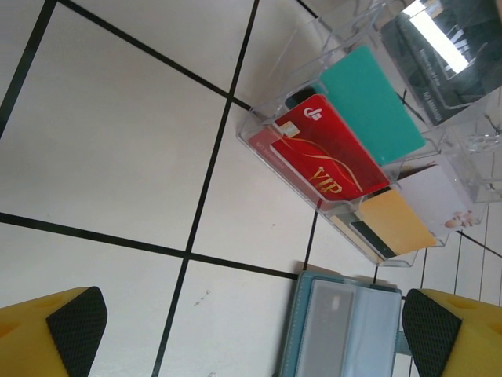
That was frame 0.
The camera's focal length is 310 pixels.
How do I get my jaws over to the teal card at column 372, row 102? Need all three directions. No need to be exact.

right 7cm; up 4cm; forward 12cm

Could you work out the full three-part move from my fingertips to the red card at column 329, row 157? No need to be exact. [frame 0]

right 5cm; up 0cm; forward 12cm

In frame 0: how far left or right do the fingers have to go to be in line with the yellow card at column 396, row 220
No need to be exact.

right 11cm

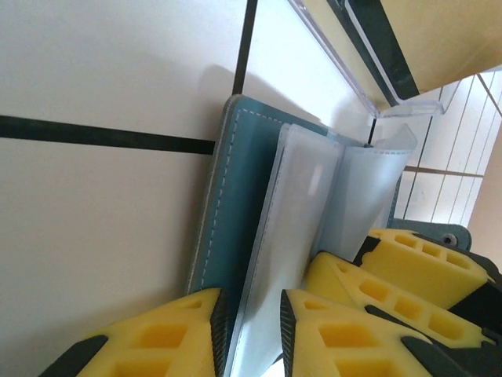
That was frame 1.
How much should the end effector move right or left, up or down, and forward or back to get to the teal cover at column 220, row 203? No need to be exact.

left 1cm; up 3cm; forward 0cm

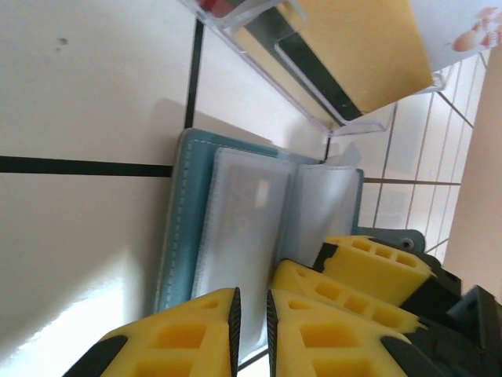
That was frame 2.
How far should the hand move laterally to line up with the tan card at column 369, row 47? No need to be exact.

right 5cm

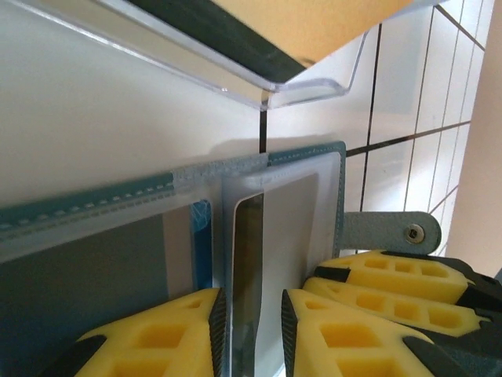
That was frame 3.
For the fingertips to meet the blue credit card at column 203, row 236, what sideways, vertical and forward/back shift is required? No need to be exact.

left 2cm; up 2cm; forward 1cm

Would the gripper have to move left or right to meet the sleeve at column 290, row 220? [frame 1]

right

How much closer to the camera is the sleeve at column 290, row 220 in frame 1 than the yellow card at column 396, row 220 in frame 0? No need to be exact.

14cm

